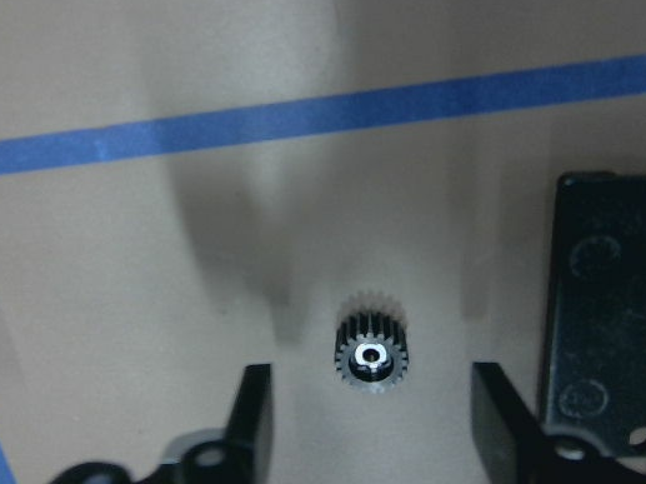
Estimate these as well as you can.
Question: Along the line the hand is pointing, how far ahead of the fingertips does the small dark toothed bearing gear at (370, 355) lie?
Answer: The small dark toothed bearing gear at (370, 355) is 0.011 meters ahead.

